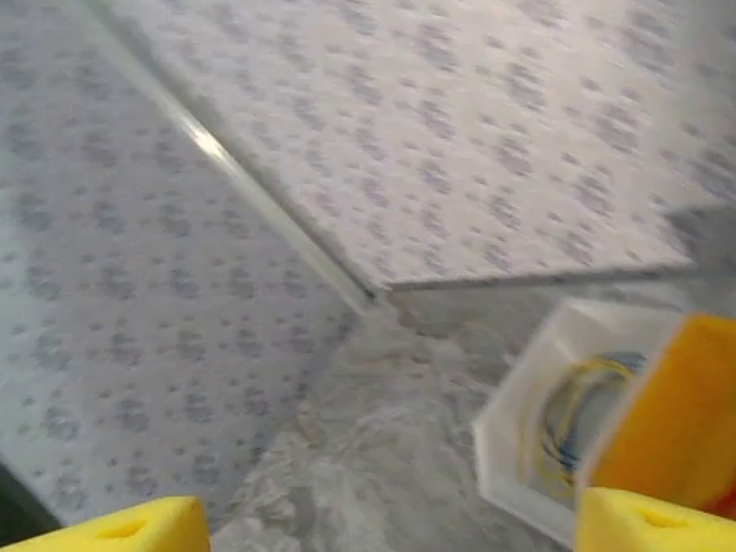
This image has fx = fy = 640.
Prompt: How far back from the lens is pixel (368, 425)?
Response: It's about 76.0 centimetres away.

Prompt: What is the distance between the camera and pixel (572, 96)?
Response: The depth is 53.0 centimetres.

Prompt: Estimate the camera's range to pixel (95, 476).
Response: The camera is 80.8 centimetres from pixel (95, 476).

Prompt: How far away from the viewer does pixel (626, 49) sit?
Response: That's 46.9 centimetres.

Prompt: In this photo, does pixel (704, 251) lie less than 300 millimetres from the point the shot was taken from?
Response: No.

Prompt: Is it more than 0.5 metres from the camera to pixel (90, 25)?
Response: Yes.

